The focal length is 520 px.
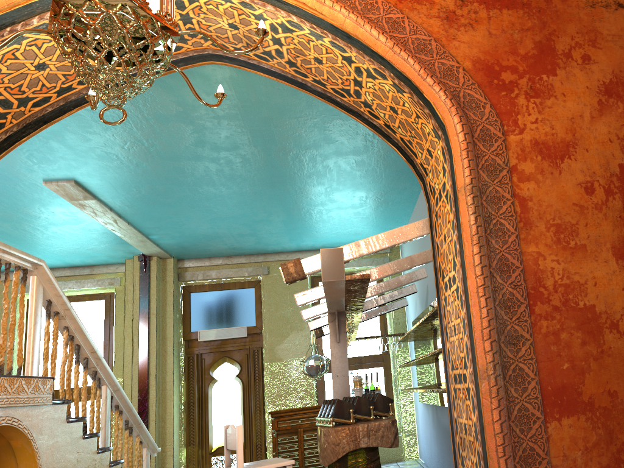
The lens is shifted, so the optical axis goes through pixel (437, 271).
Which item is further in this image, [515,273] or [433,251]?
[433,251]

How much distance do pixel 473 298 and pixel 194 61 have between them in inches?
127

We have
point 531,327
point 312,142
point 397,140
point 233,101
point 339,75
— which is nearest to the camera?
point 531,327

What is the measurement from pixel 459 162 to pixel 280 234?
690 centimetres

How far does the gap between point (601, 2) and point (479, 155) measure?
1.61m

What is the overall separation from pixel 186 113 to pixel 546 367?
175 inches

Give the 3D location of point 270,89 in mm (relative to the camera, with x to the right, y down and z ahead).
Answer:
(-1644, -1759, 5036)

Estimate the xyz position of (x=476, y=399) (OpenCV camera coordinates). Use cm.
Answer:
(26, 80, 325)

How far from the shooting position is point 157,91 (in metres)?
4.84

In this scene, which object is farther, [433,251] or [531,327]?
[433,251]

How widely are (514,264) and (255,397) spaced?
8443 mm

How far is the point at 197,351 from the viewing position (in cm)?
1030

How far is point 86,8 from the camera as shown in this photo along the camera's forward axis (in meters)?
2.03

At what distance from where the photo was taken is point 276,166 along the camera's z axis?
6725 mm

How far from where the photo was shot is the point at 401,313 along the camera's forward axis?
36.1ft

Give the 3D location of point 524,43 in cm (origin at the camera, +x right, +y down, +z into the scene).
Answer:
(59, -161, 367)

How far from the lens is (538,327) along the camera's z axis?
3.23 metres

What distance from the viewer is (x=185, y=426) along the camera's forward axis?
9.98m

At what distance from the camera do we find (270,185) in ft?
24.0

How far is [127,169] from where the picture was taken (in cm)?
631

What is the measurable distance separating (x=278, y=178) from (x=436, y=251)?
12.5ft

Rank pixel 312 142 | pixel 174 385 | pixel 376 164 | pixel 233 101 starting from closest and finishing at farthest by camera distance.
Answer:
pixel 233 101 < pixel 312 142 < pixel 376 164 < pixel 174 385

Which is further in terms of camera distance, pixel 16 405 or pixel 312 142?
pixel 312 142
